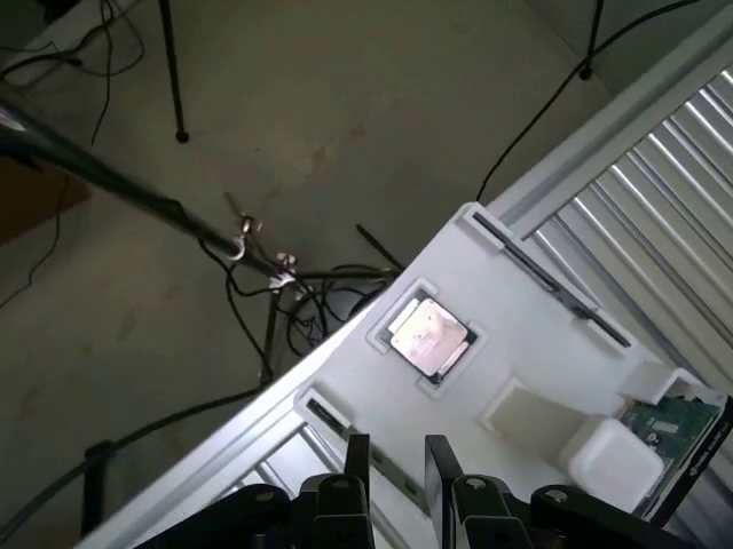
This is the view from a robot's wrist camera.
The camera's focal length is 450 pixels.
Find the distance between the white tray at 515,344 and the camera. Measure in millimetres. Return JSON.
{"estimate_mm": 318}

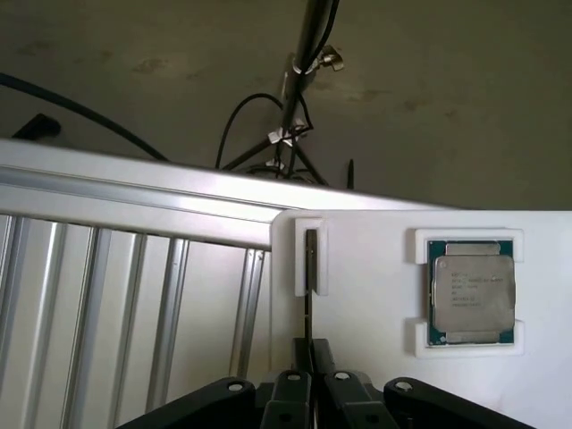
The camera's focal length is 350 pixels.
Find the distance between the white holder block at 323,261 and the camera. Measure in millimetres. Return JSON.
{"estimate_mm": 155}

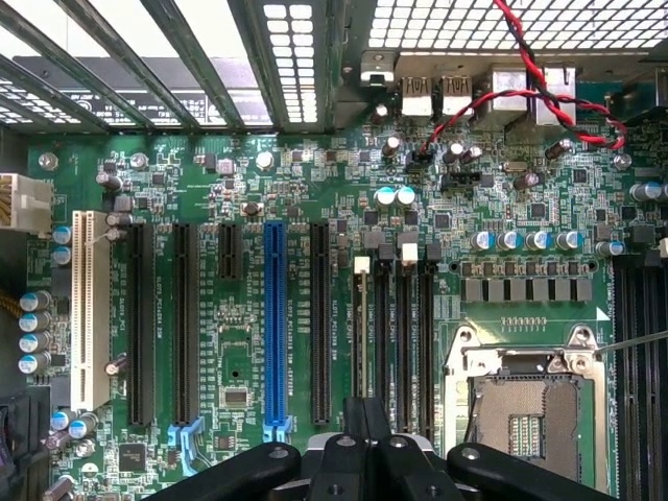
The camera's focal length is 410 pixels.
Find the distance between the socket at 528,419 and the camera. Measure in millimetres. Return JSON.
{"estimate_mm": 191}

